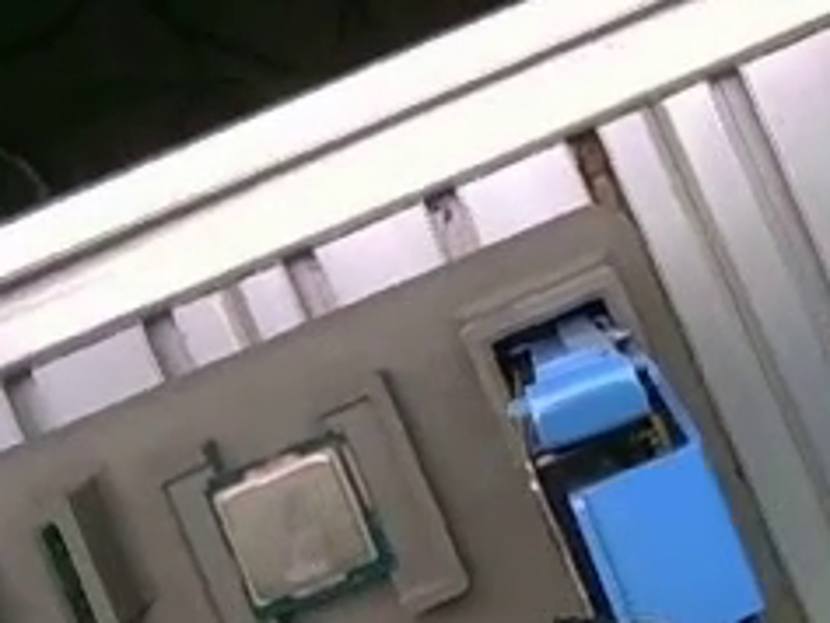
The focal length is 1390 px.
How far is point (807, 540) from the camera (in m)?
0.358
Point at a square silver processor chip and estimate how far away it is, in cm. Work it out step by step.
Pixel: (299, 533)
Edge pixels: (272, 464), (324, 594)
Size in the image = √((324 − 272)² + (594 − 464)²) = 140 px
True size ≈ 3.4 cm
Distance from the camera = focal length × true size ÷ size in the image = 1390 × 3.4 ÷ 140 = 33.8 cm
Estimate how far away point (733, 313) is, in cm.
36.0
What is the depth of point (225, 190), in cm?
35.9
